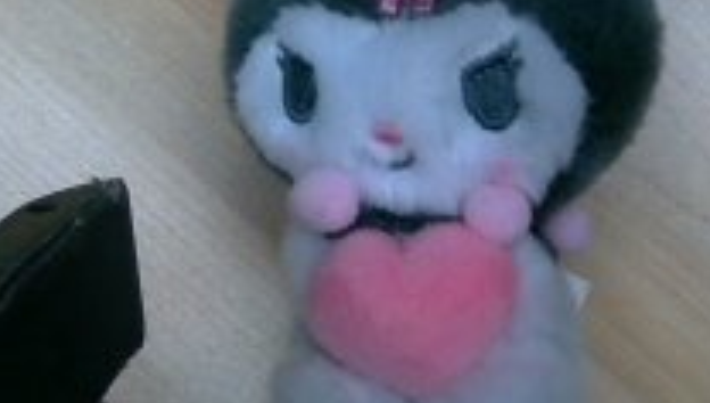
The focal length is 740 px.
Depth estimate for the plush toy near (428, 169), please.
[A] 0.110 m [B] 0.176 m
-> A
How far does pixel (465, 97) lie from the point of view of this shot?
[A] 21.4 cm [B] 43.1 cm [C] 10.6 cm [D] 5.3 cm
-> C
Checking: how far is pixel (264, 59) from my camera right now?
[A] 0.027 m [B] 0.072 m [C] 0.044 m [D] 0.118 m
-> D
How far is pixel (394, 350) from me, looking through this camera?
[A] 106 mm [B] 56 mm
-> A
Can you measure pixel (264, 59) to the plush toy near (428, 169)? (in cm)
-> 3.1 cm.
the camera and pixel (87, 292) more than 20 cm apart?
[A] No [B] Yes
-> A
